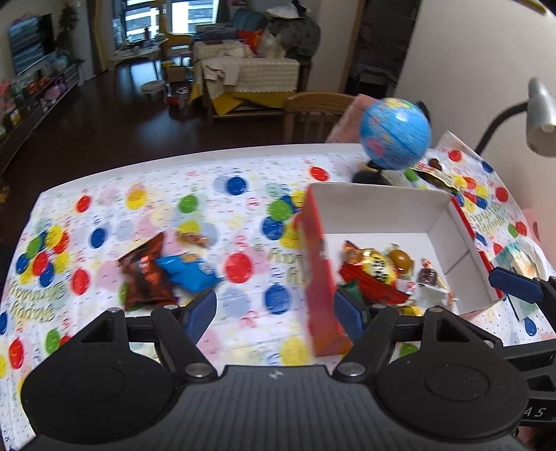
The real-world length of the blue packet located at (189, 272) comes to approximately 8.3 centimetres.
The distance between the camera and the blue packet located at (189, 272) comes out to 31.7 centimetres.
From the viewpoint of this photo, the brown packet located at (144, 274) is 29.3 centimetres away.
